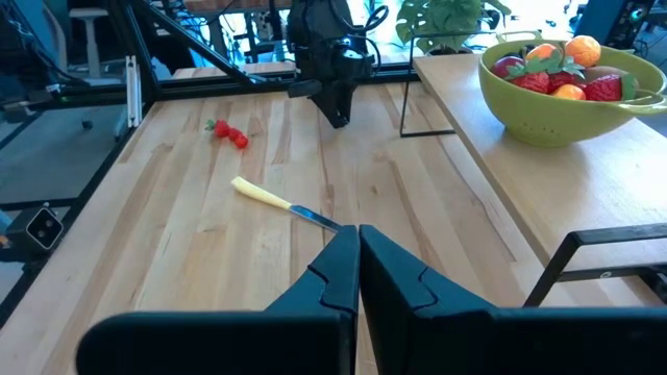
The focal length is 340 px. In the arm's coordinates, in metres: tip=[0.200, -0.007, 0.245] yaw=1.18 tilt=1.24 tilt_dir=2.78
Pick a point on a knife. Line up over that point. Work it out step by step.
Knife: pixel (251, 191)
Where the gripper would land: below the image
Offset right in the image ≈ -0.152 m
Offset up in the image ≈ 0.316 m
Image right, in the arm's axes = (cos(yaw), sin(yaw)) = (cos(1.18), sin(1.18)) = (0.381, 0.925)
Image up, in the arm's axes = (-sin(yaw), cos(yaw)) = (-0.925, 0.381)
Move = offset right * image right + offset up * image up = -0.152 * (0.381, 0.925) + 0.316 * (-0.925, 0.381) = (-0.350, -0.020) m
Goal = tip + move = (0.200, -0.007) + (-0.350, -0.020) = (-0.150, -0.027) m
Distance to move = sqrt((-0.350)^2 + (-0.020)^2) = 0.351 m
Already lined up (within 0.02 m)? 0.351 >= 0.02, so no
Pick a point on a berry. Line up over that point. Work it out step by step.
Berry: pixel (534, 81)
Where the gripper would land: below the image
Offset right in the image ≈ 0.166 m
Offset up in the image ≈ 0.217 m
Image right, in the arm's axes = (cos(yaw), sin(yaw)) = (cos(1.18), sin(1.18)) = (0.381, 0.925)
Image up, in the arm's axes = (-sin(yaw), cos(yaw)) = (-0.925, 0.381)
Move = offset right * image right + offset up * image up = 0.166 * (0.381, 0.925) + 0.217 * (-0.925, 0.381) = (-0.137, 0.236) m
Goal = tip + move = (0.200, -0.007) + (-0.137, 0.236) = (0.063, 0.229) m
Distance to move = sqrt((-0.137)^2 + 0.236^2) = 0.273 m
Already lined up (within 0.02 m)? 0.273 >= 0.02, so no
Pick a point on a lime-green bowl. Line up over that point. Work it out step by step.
Lime-green bowl: pixel (549, 121)
Where the gripper would land: below the image
Offset right in the image ≈ 0.173 m
Offset up in the image ≈ 0.189 m
Image right, in the arm's axes = (cos(yaw), sin(yaw)) = (cos(1.18), sin(1.18)) = (0.381, 0.925)
Image up, in the arm's axes = (-sin(yaw), cos(yaw)) = (-0.925, 0.381)
Move = offset right * image right + offset up * image up = 0.173 * (0.381, 0.925) + 0.189 * (-0.925, 0.381) = (-0.109, 0.232) m
Goal = tip + move = (0.200, -0.007) + (-0.109, 0.232) = (0.091, 0.225) m
Distance to move = sqrt((-0.109)^2 + 0.232^2) = 0.256 m
Already lined up (within 0.02 m)? 0.256 >= 0.02, so no
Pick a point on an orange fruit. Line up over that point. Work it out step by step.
Orange fruit: pixel (582, 47)
Where the gripper would land: below the image
Offset right in the image ≈ 0.205 m
Offset up in the image ≈ 0.229 m
Image right, in the arm's axes = (cos(yaw), sin(yaw)) = (cos(1.18), sin(1.18)) = (0.381, 0.925)
Image up, in the arm's axes = (-sin(yaw), cos(yaw)) = (-0.925, 0.381)
Move = offset right * image right + offset up * image up = 0.205 * (0.381, 0.925) + 0.229 * (-0.925, 0.381) = (-0.134, 0.277) m
Goal = tip + move = (0.200, -0.007) + (-0.134, 0.277) = (0.066, 0.270) m
Distance to move = sqrt((-0.134)^2 + 0.277^2) = 0.308 m
Already lined up (within 0.02 m)? 0.308 >= 0.02, so no
